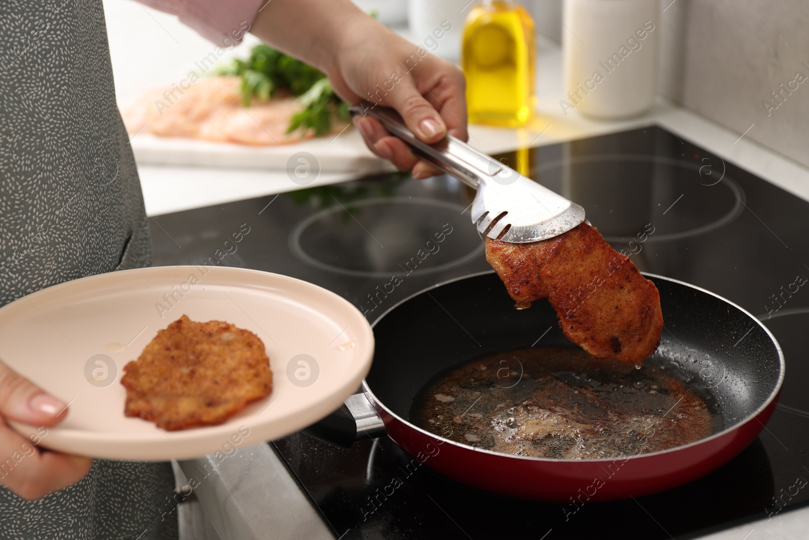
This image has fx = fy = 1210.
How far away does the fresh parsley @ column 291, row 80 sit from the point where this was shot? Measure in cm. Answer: Approximately 130.9 cm.
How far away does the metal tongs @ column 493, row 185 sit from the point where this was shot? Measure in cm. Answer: Approximately 80.5 cm.
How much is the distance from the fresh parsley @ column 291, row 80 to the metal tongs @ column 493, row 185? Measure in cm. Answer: It comes to 55.6 cm.
